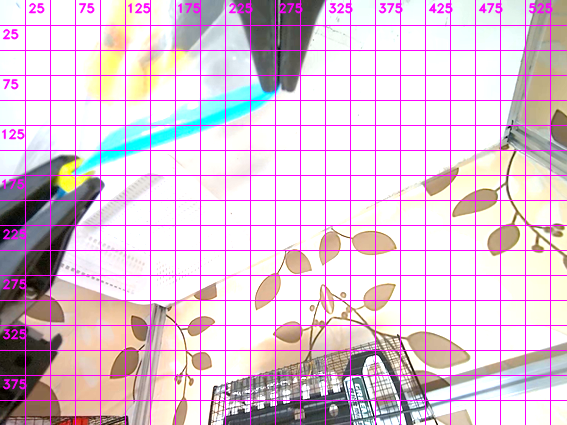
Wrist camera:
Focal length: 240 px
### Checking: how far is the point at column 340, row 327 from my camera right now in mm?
about 577 mm

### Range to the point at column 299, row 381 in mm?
about 412 mm

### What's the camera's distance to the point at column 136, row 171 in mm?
about 352 mm

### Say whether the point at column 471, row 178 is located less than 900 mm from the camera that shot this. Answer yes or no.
yes

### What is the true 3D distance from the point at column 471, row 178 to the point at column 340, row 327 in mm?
about 498 mm

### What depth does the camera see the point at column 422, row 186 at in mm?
about 678 mm

